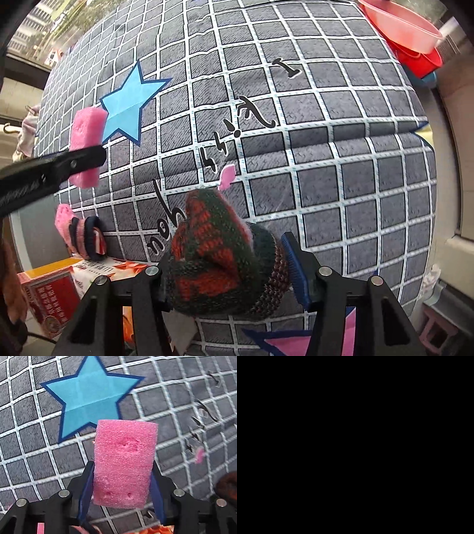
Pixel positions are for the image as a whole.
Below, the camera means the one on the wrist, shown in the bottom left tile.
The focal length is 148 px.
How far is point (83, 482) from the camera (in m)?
0.086
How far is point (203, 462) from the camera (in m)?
0.195
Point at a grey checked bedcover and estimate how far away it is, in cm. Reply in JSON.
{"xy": [4, 384], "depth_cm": 16.5}
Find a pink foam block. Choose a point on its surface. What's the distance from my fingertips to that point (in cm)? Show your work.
Where the fingertips would meet: at (120, 466), depth ≈ 13.1 cm
Pink foam block: at (124, 461), depth ≈ 10.1 cm
Forward = object depth - fingertip depth = 10.1 - 13.1 = -3.0 cm
Right of the fingertips ≈ 0.3 cm
Down from the fingertips ≈ -1.1 cm
Straight-line distance = √(forward² + right² + down²) = √((-3.0)² + 0.3² + (-1.1)²) = 3.2 cm
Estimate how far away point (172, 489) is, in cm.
8.1
